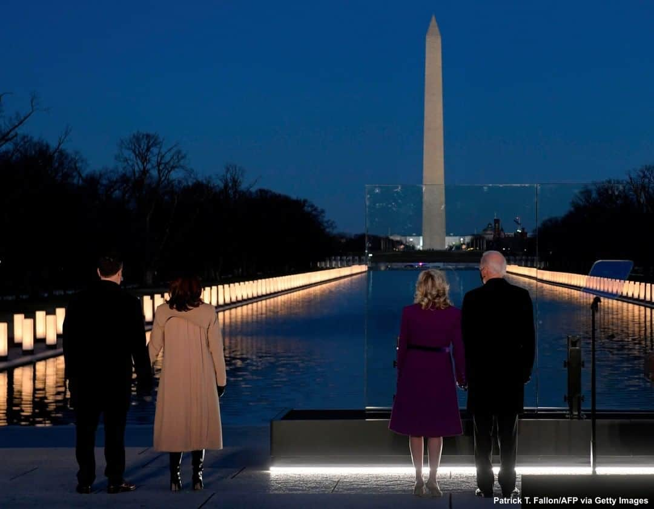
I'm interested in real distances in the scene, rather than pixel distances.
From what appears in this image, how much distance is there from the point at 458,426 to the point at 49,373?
601 inches

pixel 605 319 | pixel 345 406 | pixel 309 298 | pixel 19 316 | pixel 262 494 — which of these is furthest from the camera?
pixel 309 298

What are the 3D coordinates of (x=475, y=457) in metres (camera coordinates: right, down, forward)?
(1.18, 1.62, 10.52)

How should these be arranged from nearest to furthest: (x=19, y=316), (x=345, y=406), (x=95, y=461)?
1. (x=95, y=461)
2. (x=345, y=406)
3. (x=19, y=316)

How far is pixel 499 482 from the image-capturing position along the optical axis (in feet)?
31.9

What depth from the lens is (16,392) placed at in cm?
2048

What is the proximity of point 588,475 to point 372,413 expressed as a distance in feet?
20.4

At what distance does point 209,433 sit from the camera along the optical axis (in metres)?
10.1

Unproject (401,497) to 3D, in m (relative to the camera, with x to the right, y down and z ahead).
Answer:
(0.54, 1.76, 9.50)

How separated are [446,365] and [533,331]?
0.69 m

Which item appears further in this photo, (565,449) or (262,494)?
(565,449)

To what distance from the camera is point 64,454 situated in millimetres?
12438

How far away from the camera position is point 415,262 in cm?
1288

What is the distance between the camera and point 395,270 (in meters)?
12.8

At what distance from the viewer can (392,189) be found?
1280cm

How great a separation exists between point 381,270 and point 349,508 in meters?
4.44

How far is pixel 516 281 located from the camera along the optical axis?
40.7 feet

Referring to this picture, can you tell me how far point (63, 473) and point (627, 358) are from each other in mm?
16364

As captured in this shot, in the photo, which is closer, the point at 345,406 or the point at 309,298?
the point at 345,406

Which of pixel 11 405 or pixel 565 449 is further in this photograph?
pixel 11 405

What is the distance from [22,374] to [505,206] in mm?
13140

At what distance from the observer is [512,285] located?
977 centimetres

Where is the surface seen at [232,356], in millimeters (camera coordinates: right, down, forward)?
(-1946, 2089, 27047)
